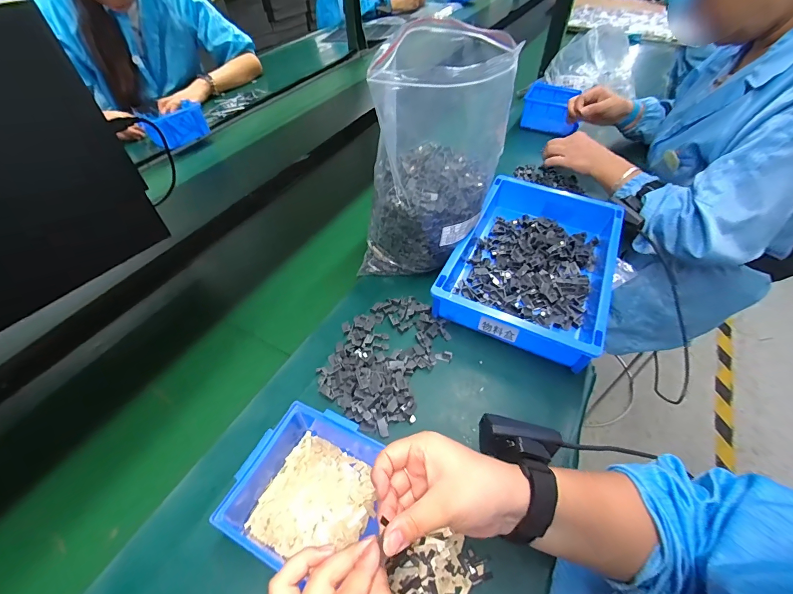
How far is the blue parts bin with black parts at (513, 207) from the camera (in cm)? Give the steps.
Opposite edges: (436, 278), (604, 346)
Actual span ≈ 27.0 cm
Span in the image = √((604 - 436)² + (346 - 278)²) = 181 px
Focal length ≈ 360 px
Distance from the camera = focal length · actual span / span in the image = 360 · 27.0 / 181 = 53.7 cm
